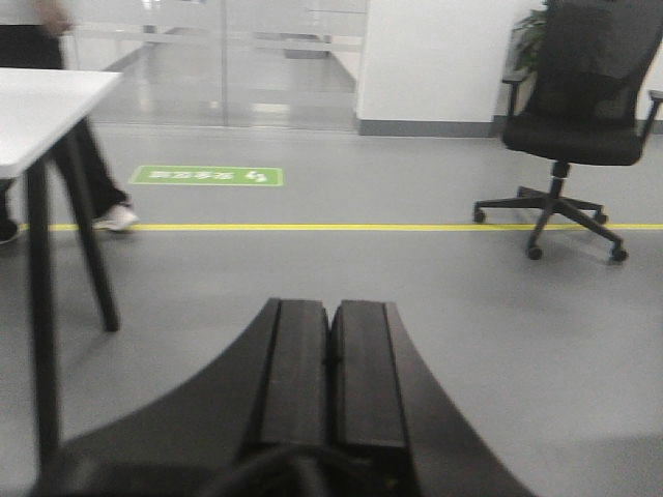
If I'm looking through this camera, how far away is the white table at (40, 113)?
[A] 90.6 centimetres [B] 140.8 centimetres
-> [A]
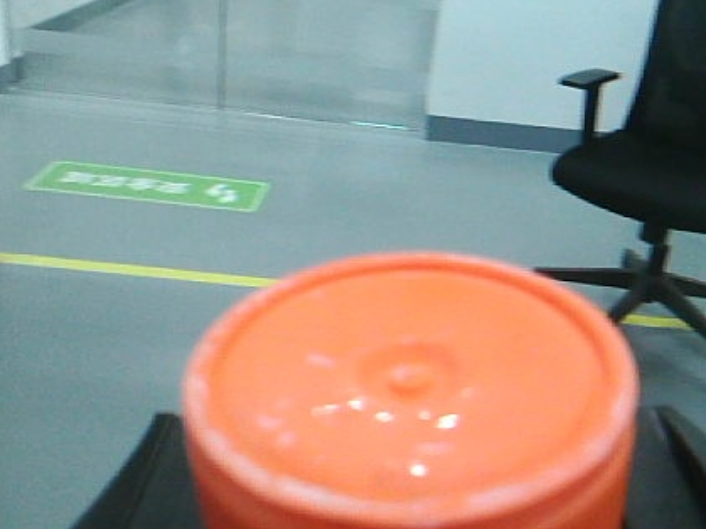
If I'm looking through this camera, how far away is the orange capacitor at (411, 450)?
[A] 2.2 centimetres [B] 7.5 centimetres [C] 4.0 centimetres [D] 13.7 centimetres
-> [B]
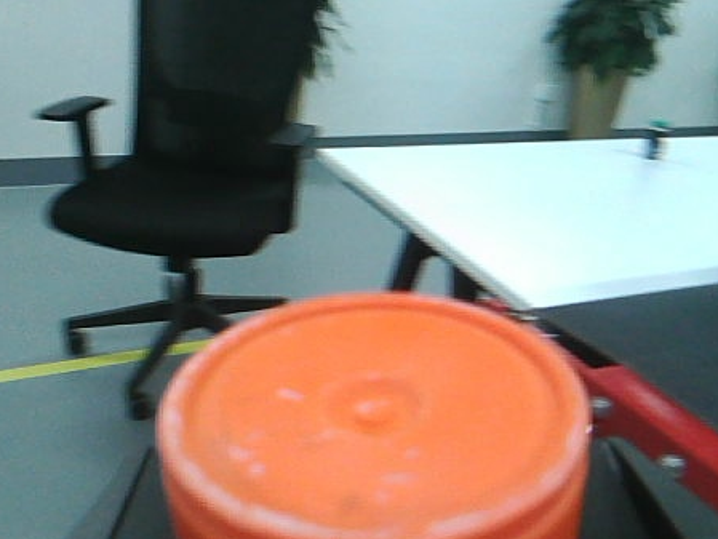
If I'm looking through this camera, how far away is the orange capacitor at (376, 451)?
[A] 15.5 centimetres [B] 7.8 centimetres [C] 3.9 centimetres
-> [B]
